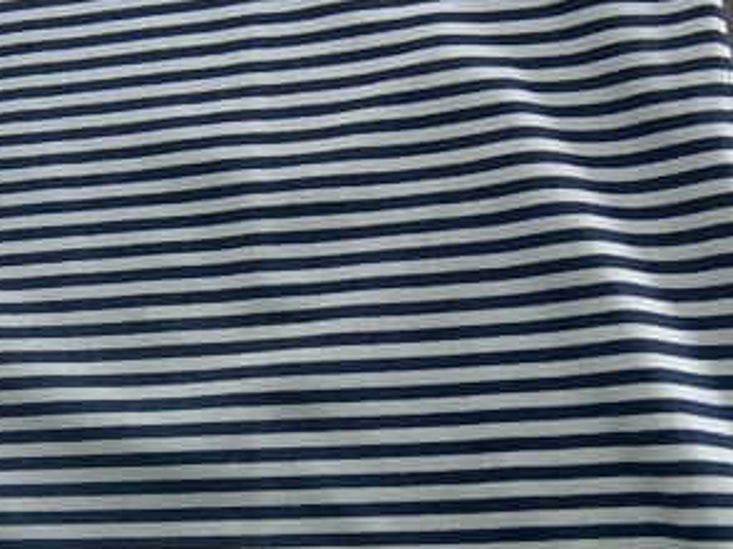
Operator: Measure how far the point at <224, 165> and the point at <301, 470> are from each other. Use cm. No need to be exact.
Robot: 8 cm
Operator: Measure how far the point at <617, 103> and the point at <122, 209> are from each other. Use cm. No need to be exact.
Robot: 12 cm
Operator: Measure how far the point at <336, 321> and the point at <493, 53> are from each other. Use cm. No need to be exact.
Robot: 7 cm
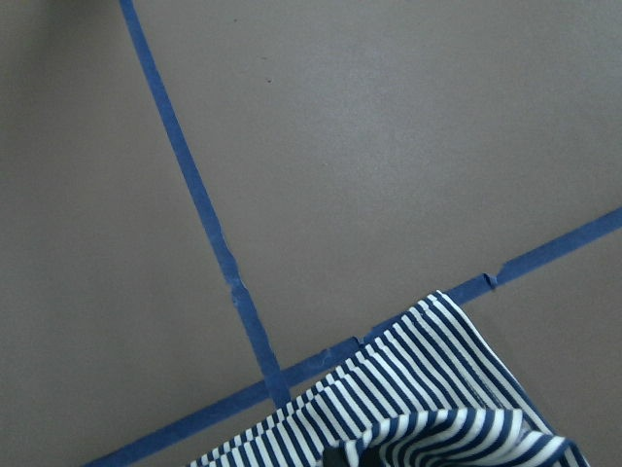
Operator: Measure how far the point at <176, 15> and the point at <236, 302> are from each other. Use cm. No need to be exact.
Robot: 24 cm
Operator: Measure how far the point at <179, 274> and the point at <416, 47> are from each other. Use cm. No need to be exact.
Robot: 22 cm
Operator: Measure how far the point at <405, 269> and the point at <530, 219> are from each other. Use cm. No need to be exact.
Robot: 8 cm
